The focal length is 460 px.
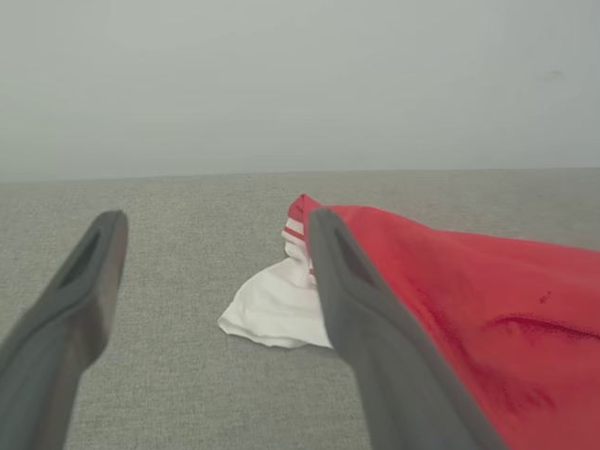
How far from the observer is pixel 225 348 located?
266 millimetres

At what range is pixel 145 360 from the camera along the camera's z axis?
251mm

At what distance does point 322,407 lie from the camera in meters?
0.244

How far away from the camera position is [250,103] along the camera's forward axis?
59.3 centimetres

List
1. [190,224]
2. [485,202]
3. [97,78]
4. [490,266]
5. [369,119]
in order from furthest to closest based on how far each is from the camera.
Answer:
[369,119]
[97,78]
[485,202]
[190,224]
[490,266]

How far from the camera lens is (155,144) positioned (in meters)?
0.591

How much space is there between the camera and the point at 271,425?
23.2 centimetres

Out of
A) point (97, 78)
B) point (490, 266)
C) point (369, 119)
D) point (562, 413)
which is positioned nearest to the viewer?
point (562, 413)

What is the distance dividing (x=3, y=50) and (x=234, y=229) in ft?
1.251

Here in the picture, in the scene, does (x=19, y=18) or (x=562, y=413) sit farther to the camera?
(x=19, y=18)

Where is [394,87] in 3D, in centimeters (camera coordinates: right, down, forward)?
(12.5, -18.6, 63.2)

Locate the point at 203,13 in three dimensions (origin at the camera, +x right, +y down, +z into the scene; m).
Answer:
(-0.114, -0.253, 0.521)

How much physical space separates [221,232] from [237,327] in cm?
10.6

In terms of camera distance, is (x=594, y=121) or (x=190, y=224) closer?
(x=190, y=224)

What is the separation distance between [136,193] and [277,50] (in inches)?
10.71

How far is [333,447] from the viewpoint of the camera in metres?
0.227

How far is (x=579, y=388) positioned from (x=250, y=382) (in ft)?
0.489

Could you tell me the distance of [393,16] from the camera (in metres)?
0.580

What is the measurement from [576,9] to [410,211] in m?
0.441

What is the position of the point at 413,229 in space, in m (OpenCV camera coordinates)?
(0.069, 0.002, 0.297)

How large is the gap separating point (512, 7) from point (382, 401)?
67.7cm

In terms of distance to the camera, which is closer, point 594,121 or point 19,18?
point 19,18

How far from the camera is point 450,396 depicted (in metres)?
0.067
